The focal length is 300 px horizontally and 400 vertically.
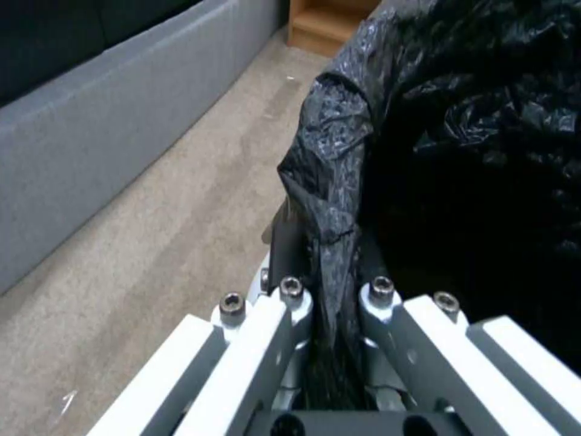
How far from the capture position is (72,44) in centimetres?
43.8

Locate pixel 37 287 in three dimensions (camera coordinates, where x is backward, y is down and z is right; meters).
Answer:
(-0.443, 0.078, -0.383)

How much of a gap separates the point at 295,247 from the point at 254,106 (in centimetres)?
73.5

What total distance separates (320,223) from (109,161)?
54.0 cm

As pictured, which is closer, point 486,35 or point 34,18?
point 486,35

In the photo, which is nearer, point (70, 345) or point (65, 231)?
point (70, 345)

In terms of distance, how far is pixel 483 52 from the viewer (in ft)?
0.515

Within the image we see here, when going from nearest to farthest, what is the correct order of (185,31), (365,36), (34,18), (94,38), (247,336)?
(247,336) → (365,36) → (34,18) → (94,38) → (185,31)

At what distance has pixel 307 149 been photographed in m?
0.117

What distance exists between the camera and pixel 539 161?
0.561 ft

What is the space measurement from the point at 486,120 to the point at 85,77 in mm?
532

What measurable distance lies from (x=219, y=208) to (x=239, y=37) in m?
0.440

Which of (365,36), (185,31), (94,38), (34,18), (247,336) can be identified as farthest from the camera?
(185,31)

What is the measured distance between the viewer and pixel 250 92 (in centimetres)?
84.3

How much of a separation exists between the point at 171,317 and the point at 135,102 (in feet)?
1.015

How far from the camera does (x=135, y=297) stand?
1.491 feet

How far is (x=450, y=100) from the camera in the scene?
170 millimetres

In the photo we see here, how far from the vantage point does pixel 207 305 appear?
0.460 metres

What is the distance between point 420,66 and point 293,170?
8.7cm

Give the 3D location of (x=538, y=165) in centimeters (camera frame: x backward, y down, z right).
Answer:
(-17.2, -2.3, 14.5)

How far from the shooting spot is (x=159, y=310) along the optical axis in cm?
44.6

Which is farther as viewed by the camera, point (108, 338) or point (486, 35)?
point (108, 338)

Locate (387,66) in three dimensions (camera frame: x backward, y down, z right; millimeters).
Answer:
(-137, -53, 44)
